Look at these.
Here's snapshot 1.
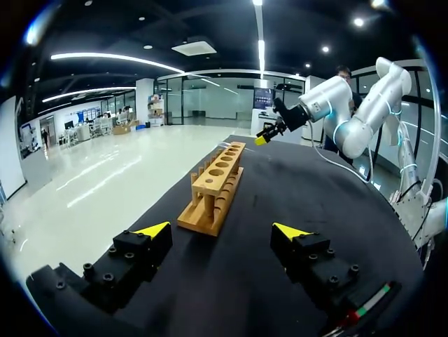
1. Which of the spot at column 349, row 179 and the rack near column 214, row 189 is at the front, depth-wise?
rack near column 214, row 189
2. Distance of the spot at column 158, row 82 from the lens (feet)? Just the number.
17.5
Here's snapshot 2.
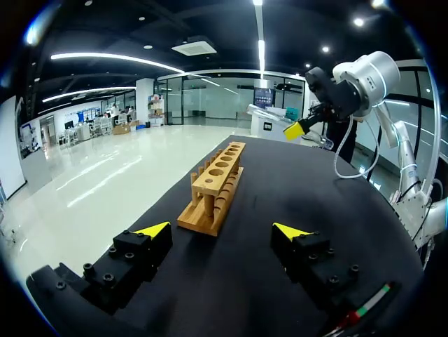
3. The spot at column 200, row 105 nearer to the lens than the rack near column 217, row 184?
No.
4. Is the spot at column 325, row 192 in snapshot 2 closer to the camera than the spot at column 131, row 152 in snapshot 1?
Yes.
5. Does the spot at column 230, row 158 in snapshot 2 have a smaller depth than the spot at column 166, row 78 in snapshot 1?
Yes.
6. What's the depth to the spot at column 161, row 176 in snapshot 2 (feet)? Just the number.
7.2
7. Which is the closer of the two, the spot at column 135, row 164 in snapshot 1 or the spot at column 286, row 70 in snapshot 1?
spot at column 135, row 164 in snapshot 1
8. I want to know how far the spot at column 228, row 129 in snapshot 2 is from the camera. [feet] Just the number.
16.3
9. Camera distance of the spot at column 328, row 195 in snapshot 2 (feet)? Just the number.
1.1
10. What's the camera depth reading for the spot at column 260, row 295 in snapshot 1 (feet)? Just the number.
0.4
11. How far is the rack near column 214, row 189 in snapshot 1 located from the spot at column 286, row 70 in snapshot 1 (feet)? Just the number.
18.6
